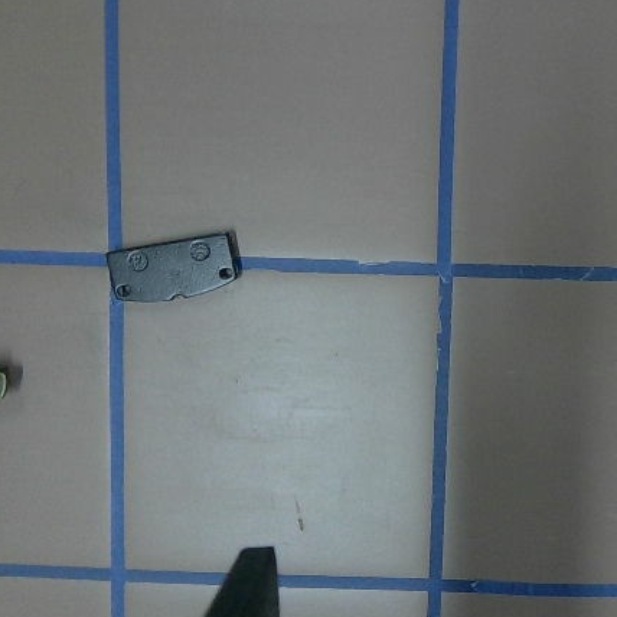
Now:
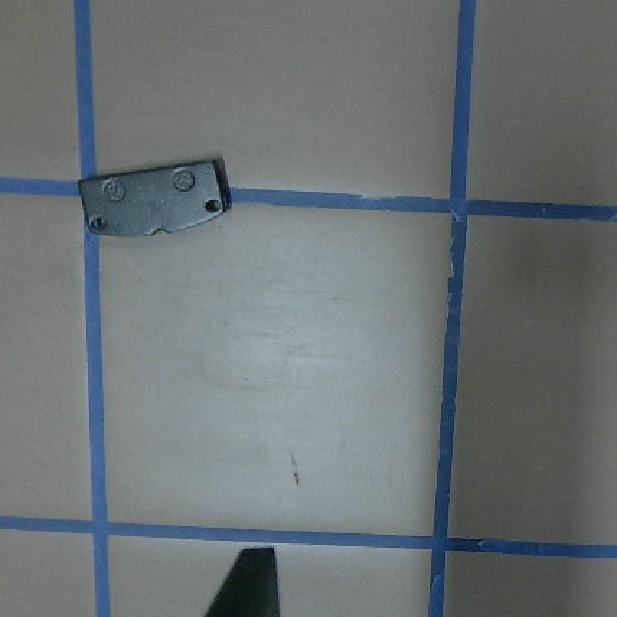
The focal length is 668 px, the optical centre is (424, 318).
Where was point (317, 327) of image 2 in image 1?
[319, 382]
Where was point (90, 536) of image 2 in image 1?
[108, 584]
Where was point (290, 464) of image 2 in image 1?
[295, 511]
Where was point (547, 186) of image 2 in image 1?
[523, 251]
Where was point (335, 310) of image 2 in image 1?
[335, 365]
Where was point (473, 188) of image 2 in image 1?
[457, 252]
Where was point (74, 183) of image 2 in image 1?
[102, 255]
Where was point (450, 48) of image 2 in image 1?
[434, 133]
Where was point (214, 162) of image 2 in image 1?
[227, 234]
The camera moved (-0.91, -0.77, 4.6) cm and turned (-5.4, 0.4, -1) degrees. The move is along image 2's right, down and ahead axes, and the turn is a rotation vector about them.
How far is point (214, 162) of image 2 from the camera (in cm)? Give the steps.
Match in image 1: (227, 234)
Lens distortion: small
Without the rotation = (227, 234) rotated by (5.4, -0.4, 1) degrees = (221, 165)
Disparity in x = 221 - 214 = 7 px, too small to triangulate
Depth by eye ≈ 42.2 cm
